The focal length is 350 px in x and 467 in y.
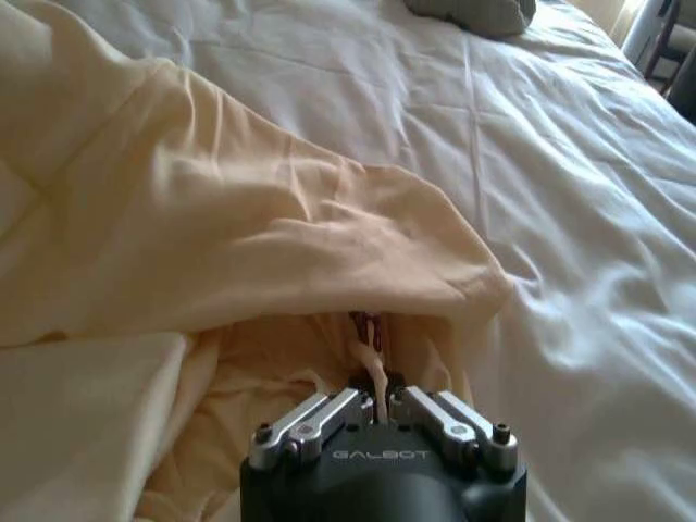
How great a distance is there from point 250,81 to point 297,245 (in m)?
0.26

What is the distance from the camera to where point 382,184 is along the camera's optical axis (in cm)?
28.0

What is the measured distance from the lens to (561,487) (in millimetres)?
183

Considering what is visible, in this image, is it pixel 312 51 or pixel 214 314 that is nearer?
pixel 214 314

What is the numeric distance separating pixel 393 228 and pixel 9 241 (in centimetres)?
22.1

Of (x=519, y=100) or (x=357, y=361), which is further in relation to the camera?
(x=519, y=100)

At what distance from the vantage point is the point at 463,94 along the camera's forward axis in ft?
1.52

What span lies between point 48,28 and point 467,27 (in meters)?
0.74

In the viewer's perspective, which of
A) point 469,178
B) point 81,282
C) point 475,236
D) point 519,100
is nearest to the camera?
point 81,282

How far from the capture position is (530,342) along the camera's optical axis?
9.06 inches

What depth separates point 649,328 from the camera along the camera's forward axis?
252mm

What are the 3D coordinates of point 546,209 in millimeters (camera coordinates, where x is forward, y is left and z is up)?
(329, -183, 41)

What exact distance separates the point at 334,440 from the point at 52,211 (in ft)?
0.61

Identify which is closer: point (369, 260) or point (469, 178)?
point (369, 260)

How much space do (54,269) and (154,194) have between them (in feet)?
0.19

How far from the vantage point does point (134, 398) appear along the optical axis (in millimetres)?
149

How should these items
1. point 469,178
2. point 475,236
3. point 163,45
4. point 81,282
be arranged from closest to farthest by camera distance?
1. point 81,282
2. point 475,236
3. point 469,178
4. point 163,45

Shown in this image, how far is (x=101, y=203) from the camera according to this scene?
19.4 cm

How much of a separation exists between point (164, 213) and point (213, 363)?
6.5cm

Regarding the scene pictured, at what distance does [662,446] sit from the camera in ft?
0.64

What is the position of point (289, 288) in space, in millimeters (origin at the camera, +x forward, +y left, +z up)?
(189, 33, -8)

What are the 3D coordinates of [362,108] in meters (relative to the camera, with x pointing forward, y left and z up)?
(0.399, -0.013, 0.135)

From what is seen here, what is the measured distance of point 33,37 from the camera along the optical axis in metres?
0.18
